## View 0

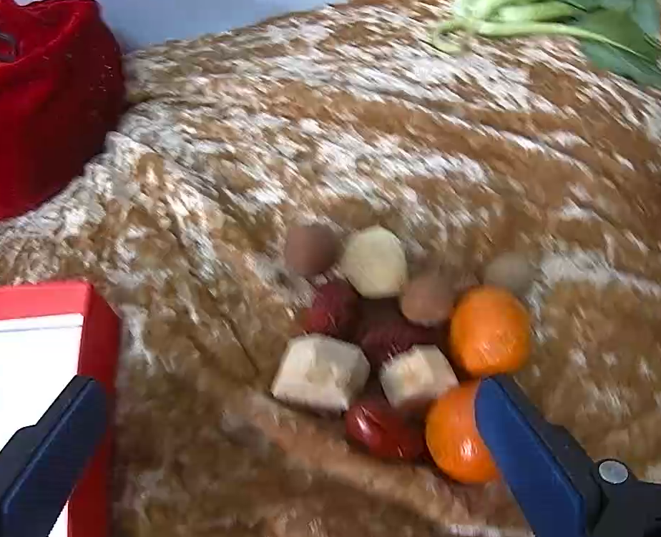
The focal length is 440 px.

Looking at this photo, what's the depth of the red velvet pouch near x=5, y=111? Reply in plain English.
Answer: The range from the camera to the red velvet pouch near x=5, y=111 is 0.168 meters.
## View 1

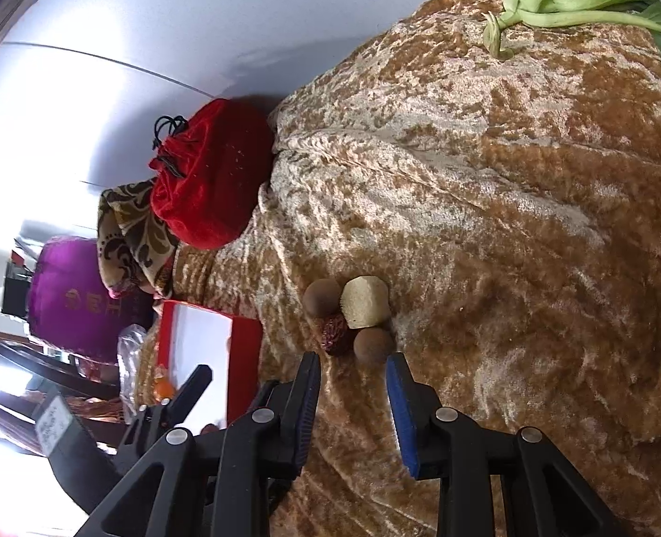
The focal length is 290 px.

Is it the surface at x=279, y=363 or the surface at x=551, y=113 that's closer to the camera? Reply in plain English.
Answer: Comparing the surface at x=279, y=363 and the surface at x=551, y=113, the smaller distance from the camera belongs to the surface at x=551, y=113.
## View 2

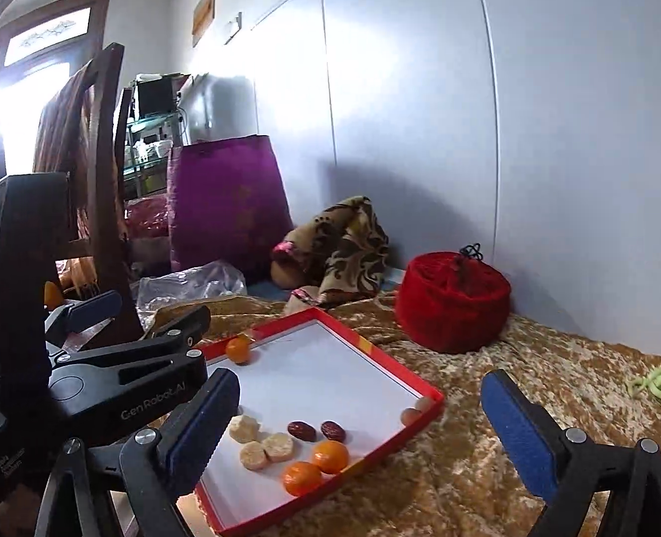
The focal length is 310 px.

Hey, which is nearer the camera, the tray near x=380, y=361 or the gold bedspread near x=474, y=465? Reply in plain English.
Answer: Of the gold bedspread near x=474, y=465 and the tray near x=380, y=361, the one nearer the lens is the gold bedspread.
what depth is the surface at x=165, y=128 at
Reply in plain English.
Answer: Seen from the camera, the surface at x=165, y=128 lies at a depth of 1.285 meters.
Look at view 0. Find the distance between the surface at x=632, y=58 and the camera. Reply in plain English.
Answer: The camera is separated from the surface at x=632, y=58 by 0.248 meters.
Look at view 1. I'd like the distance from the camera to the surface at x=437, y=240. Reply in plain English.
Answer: The range from the camera to the surface at x=437, y=240 is 0.137 meters.
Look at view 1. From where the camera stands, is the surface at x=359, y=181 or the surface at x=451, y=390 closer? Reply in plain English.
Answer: In the depth comparison of the surface at x=359, y=181 and the surface at x=451, y=390, the closer one is the surface at x=451, y=390.
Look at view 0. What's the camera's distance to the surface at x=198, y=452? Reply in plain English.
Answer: The surface at x=198, y=452 sits 0.140 meters from the camera.
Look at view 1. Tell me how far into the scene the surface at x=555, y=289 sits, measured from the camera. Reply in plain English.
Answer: The depth of the surface at x=555, y=289 is 0.095 meters.
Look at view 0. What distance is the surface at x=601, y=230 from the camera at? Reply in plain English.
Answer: The distance from the camera to the surface at x=601, y=230 is 0.186 meters.
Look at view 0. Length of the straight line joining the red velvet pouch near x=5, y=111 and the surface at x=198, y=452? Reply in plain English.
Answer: The actual distance between the red velvet pouch near x=5, y=111 and the surface at x=198, y=452 is close to 0.188 meters.
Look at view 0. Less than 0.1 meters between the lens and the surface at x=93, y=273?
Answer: No
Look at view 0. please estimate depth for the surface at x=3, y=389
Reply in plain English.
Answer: The surface at x=3, y=389 sits 0.147 meters from the camera.
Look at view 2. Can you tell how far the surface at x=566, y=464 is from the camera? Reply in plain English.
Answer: In camera coordinates, the surface at x=566, y=464 has a depth of 0.048 meters.
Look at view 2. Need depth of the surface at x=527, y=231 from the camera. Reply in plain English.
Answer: In camera coordinates, the surface at x=527, y=231 has a depth of 0.391 meters.
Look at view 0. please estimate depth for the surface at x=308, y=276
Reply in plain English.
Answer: In camera coordinates, the surface at x=308, y=276 has a depth of 0.176 meters.
